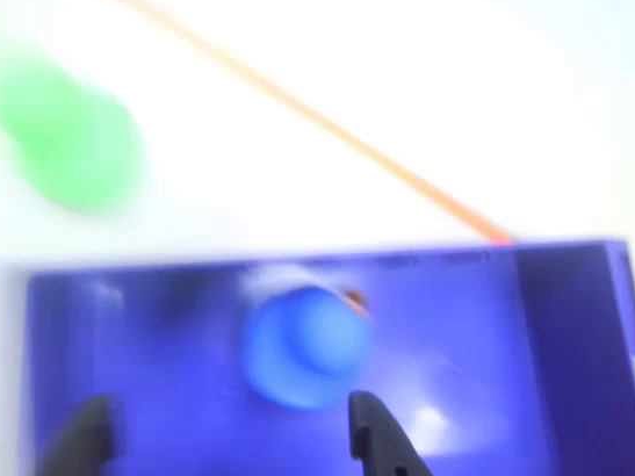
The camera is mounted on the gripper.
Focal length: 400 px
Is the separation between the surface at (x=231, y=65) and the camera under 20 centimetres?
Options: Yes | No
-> No
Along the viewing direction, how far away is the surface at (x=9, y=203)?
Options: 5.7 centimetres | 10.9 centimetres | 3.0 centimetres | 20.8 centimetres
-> 20.8 centimetres
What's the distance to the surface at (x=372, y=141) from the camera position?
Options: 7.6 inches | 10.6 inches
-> 10.6 inches
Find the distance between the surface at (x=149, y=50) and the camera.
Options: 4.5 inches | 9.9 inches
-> 9.9 inches
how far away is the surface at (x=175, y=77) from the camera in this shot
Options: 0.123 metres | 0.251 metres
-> 0.251 metres
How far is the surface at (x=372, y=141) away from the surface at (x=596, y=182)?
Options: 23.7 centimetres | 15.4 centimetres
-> 15.4 centimetres
